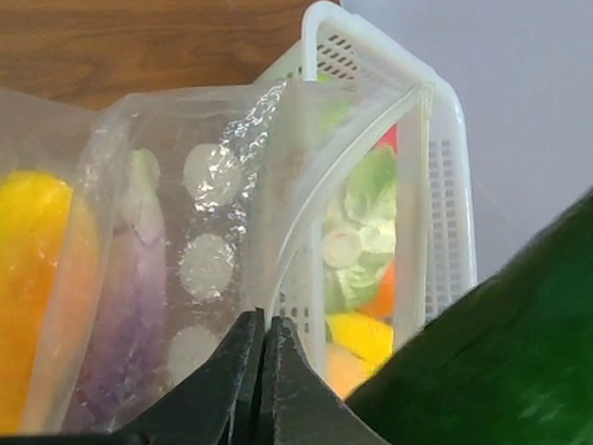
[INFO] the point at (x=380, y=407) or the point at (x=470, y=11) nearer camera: point at (x=380, y=407)
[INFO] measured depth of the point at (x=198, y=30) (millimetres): 454
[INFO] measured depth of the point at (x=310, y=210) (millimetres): 152
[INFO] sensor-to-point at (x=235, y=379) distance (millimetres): 98
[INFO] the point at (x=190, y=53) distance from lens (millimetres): 444
